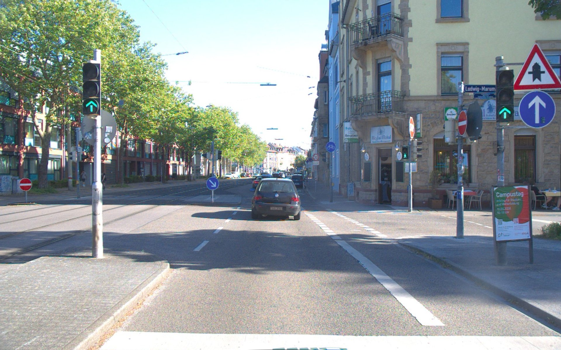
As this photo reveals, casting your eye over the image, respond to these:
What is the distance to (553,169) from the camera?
22.3m

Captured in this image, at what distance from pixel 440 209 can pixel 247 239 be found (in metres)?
12.9

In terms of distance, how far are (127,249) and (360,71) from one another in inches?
767

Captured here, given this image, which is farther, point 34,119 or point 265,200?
point 34,119

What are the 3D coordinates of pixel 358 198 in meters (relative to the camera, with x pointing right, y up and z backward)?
(4.26, -1.46, -27.40)

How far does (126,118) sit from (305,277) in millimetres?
50784

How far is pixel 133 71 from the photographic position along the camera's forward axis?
4109 centimetres

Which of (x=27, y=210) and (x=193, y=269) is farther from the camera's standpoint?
(x=27, y=210)

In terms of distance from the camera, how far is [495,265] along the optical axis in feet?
25.4

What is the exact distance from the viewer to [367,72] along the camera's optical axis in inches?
966

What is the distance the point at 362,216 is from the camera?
713 inches

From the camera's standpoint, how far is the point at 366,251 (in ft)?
31.9

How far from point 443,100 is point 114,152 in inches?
2066

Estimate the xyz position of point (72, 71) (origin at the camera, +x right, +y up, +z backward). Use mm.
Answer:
(-15923, 7222, -35364)

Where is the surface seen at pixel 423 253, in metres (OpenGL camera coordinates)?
(2.80, -1.58, -9.54)

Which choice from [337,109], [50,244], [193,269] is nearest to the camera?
[193,269]

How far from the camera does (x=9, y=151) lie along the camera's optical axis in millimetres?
40942

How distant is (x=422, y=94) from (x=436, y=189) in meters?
4.43

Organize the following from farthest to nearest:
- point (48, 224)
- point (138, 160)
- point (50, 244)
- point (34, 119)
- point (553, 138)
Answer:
1. point (138, 160)
2. point (34, 119)
3. point (553, 138)
4. point (48, 224)
5. point (50, 244)

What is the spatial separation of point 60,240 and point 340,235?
679 centimetres

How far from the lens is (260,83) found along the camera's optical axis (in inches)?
1875

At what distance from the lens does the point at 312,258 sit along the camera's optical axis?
8860 mm

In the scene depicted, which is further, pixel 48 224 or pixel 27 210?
pixel 27 210
